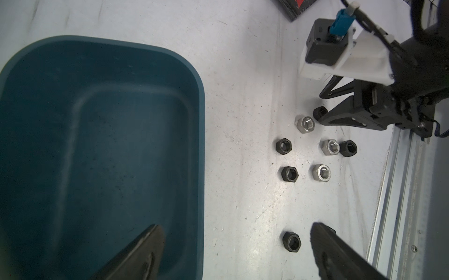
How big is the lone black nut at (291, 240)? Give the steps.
True span ~ 2.2 cm
Endpoints: (287, 249), (295, 233)
Apparent span = sqrt((295 - 287)**2 + (249 - 233)**2) = 18 px
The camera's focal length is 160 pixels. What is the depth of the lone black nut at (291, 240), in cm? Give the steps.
Depth = focal length * true span / apparent span = 160 * 2.2 / 18 = 19.6 cm
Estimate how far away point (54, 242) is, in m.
0.160
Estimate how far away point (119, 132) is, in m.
0.192
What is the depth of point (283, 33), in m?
0.281
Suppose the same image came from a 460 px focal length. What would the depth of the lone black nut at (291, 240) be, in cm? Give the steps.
Depth = focal length * true span / apparent span = 460 * 2.2 / 18 = 56.2 cm
